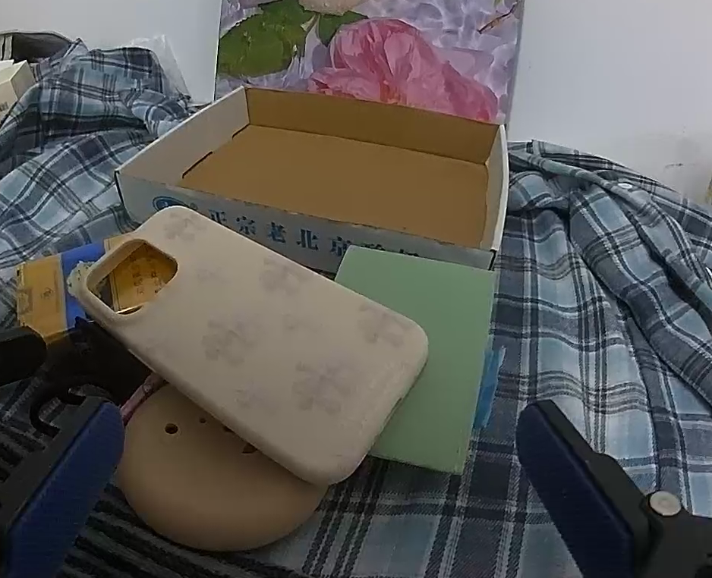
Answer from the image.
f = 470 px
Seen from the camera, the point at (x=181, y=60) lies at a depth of 50.0 centimetres.
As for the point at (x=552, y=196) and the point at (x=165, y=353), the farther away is the point at (x=552, y=196).
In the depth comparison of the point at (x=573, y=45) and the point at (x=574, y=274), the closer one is the point at (x=574, y=274).
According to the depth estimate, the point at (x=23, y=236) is 28.0 centimetres from the camera.
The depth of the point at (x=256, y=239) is 26.1 centimetres.
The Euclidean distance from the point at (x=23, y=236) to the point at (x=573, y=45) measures 51.0 centimetres.
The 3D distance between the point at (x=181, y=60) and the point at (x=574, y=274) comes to 50.2 centimetres.
